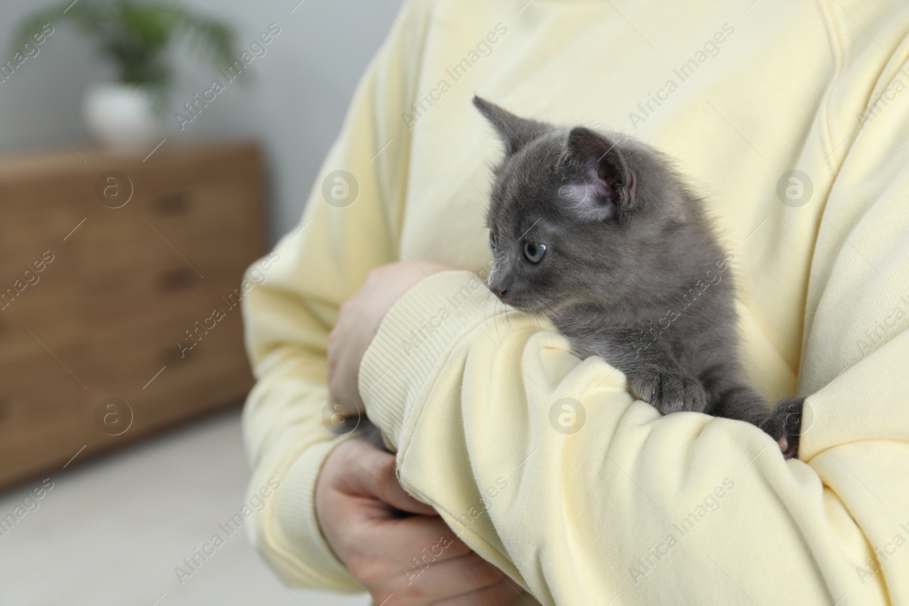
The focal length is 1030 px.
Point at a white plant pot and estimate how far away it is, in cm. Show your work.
Location: (121, 116)
Edges: (86, 93), (155, 138)
Span in the image = √((155 - 86)² + (138 - 93)²) = 82 px
Physical span ≈ 12.1 cm
Distance = focal length · physical span / span in the image = 1030 · 12.1 / 82 = 152.0 cm
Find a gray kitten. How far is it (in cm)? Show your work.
Location: (621, 266)
Edges: (474, 97), (790, 457)
Span in the image = √((790 - 474)² + (457 - 97)²) = 479 px
Physical span ≈ 24.7 cm
Distance = focal length · physical span / span in the image = 1030 · 24.7 / 479 = 53.1 cm
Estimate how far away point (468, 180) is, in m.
0.573
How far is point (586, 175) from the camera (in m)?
0.505
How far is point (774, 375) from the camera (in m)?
0.522
